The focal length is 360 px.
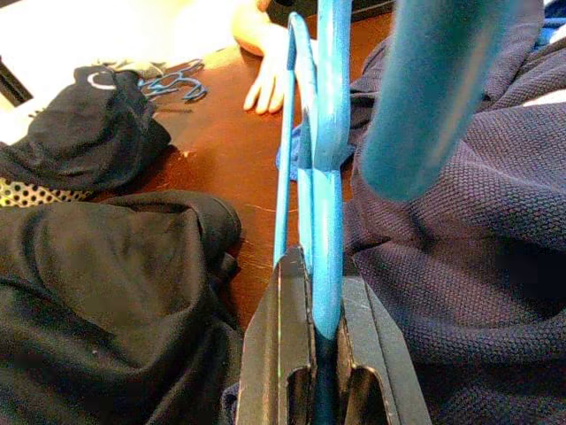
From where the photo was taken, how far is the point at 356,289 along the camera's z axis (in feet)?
0.262

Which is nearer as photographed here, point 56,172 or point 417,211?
point 417,211

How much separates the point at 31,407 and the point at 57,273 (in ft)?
0.243

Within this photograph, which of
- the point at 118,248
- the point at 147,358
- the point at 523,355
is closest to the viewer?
the point at 523,355

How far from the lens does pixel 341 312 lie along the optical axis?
0.075m

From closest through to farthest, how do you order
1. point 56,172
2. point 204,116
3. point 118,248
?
point 118,248
point 56,172
point 204,116

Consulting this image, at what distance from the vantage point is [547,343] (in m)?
0.100

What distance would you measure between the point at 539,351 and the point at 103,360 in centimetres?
14.7

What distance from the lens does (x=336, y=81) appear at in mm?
77

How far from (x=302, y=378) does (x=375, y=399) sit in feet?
0.043

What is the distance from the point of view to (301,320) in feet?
0.237

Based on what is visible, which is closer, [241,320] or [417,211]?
[417,211]

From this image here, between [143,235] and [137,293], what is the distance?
5.2 cm

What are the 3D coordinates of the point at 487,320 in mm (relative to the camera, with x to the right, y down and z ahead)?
(65, 37, 114)

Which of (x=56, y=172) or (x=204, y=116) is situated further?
(x=204, y=116)

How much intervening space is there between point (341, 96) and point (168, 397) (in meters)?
0.131

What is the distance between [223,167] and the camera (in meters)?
0.369

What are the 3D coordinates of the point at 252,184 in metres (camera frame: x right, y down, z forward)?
(-0.027, -0.019, 0.322)

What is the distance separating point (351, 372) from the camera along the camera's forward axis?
6.5cm

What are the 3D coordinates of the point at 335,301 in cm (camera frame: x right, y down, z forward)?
(1.1, 1.9, 7.3)

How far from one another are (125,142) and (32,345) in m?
0.314

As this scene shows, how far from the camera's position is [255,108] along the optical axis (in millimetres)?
458

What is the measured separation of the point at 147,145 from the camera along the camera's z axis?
439mm
